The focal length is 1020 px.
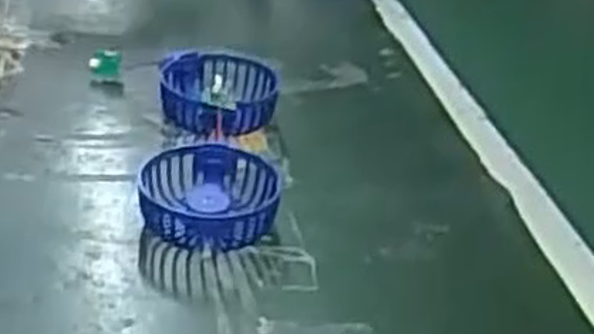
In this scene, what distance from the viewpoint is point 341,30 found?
0.97 meters

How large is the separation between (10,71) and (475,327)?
0.42 m

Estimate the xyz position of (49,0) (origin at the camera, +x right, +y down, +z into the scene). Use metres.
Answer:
(-0.231, -0.156, 0.937)

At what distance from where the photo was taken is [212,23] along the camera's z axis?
3.355 ft

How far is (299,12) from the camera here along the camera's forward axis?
1021mm

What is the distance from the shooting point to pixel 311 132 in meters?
0.76

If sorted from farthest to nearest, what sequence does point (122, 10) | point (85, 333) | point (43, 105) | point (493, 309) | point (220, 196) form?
point (122, 10) → point (43, 105) → point (220, 196) → point (493, 309) → point (85, 333)

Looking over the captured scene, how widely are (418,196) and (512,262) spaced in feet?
0.27

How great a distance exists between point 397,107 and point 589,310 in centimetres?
25.0

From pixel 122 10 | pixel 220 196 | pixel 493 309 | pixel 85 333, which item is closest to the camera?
pixel 85 333

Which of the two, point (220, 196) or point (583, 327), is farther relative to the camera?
point (220, 196)

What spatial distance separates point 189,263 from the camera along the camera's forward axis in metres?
0.60

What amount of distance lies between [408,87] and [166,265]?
303mm

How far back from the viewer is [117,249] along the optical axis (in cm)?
60.7

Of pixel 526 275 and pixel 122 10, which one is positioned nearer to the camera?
pixel 526 275

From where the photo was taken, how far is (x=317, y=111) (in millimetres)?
782

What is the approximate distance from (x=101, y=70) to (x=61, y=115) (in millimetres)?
70

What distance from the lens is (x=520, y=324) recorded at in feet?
1.90

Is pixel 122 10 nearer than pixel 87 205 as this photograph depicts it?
No

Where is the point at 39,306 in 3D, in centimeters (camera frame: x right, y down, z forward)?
(-14.3, 7.7, 54.8)

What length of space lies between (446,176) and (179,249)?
0.641 ft

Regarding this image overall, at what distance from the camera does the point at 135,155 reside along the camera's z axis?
2.290ft

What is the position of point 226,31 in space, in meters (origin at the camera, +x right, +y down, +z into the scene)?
(-0.070, -0.134, 1.017)
